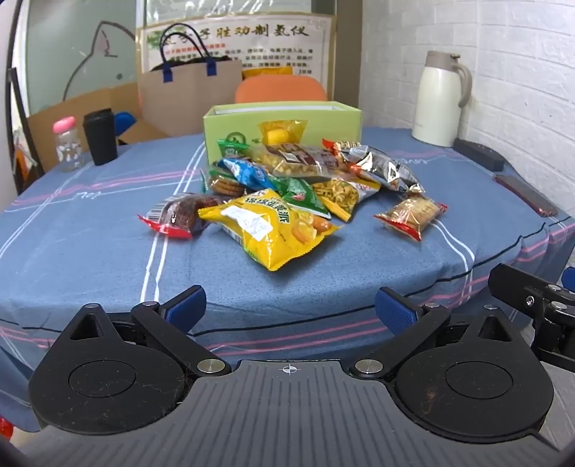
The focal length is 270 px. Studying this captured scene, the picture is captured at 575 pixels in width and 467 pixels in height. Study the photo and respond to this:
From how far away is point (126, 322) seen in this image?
80 millimetres

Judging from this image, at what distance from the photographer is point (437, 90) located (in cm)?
54.5

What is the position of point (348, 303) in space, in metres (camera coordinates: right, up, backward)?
(0.046, -0.065, -0.217)

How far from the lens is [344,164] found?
12.85 inches

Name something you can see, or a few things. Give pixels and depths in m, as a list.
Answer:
- paper bag (191, 89): 0.902 m
- blue checked cloth (89, 222): 0.290 m
- black cup (99, 136): 0.465 m
- open green box (230, 126): 0.419 m
- yellow chip bag (277, 230): 0.228 m
- cracker packet (414, 213): 0.265 m

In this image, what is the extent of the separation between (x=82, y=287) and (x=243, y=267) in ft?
0.54

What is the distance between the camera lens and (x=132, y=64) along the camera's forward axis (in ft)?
3.23

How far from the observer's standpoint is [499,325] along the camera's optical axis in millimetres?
71

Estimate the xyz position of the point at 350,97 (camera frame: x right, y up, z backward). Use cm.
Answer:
(29.8, 67.2, -125.7)

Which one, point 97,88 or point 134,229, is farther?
point 97,88

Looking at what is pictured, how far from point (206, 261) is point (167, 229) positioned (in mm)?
60

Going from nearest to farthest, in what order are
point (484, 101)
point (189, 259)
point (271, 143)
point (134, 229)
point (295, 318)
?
1. point (295, 318)
2. point (189, 259)
3. point (134, 229)
4. point (271, 143)
5. point (484, 101)

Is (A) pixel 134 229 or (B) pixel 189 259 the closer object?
(B) pixel 189 259

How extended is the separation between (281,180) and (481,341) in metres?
0.27

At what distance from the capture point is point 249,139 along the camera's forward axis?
43.9 cm

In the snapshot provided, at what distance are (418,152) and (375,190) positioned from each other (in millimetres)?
303

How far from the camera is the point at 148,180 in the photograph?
0.40 m

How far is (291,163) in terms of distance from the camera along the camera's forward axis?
29.5 cm
